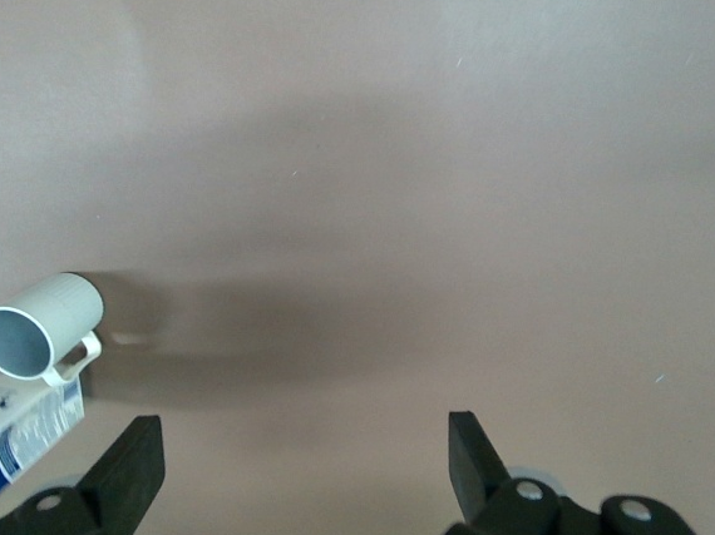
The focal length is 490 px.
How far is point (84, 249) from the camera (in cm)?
54.3
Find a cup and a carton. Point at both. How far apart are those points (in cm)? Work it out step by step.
Cup: at (26, 335), depth ~ 52.0 cm
Carton: at (13, 420), depth ~ 47.6 cm
Difference in the image plane ~ 7.8 cm
Depth difference = 52.0 - 47.6 = 4.4 cm
Straight-line distance = sqrt(difference in the image plane**2 + depth difference**2) = sqrt(7.8**2 + 4.4**2) = 9.0 cm
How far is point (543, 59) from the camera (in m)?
0.421
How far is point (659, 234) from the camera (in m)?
0.460
